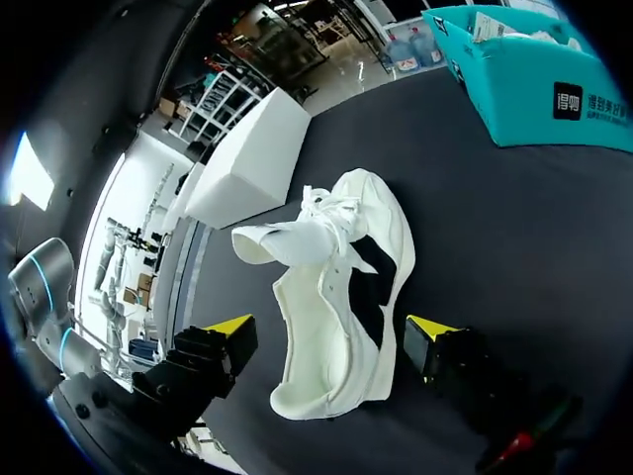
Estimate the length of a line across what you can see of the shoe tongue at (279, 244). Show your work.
Physical size ~ 8.3 cm
Edge pixels: (235, 249), (334, 239)
Apparent size = sqrt((334 - 235)**2 + (249 - 239)**2) = 100 px
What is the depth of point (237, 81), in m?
2.129
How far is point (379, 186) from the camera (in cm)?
23.4
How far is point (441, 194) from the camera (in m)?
0.228
